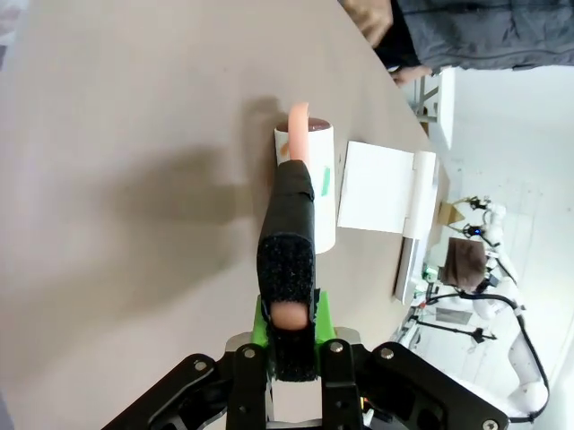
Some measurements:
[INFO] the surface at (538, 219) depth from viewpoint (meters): 3.30
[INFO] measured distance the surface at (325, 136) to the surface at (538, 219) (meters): 4.35
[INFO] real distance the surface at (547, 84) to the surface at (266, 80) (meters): 3.85
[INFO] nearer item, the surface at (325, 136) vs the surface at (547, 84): surface at (325, 136)
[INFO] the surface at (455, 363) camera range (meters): 3.71
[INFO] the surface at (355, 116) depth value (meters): 0.37
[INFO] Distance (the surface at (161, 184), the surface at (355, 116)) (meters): 0.28
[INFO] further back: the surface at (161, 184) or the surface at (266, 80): surface at (266, 80)
